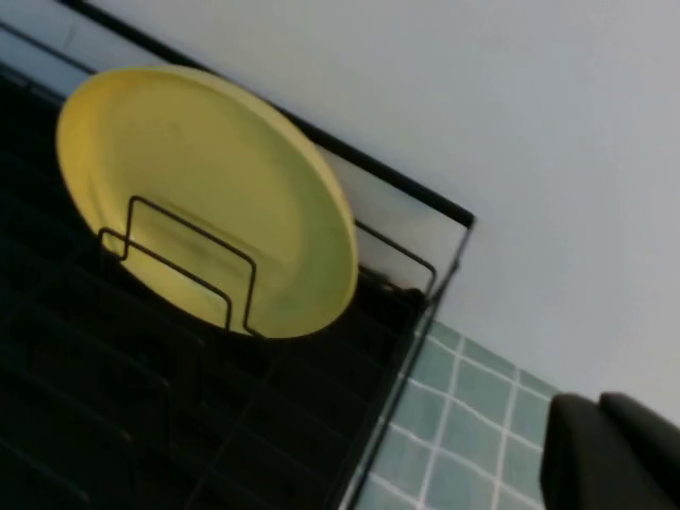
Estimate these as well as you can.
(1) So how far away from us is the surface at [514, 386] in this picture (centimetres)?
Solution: Around 53.0 centimetres.
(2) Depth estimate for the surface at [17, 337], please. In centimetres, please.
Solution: That's 40.6 centimetres.
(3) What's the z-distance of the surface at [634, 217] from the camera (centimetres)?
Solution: Depth: 40.6 centimetres.
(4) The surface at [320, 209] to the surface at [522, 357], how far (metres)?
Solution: Around 0.250 metres.
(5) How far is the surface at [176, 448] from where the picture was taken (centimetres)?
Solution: The camera is 40.0 centimetres from the surface at [176, 448].
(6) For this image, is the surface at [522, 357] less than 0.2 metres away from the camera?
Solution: No
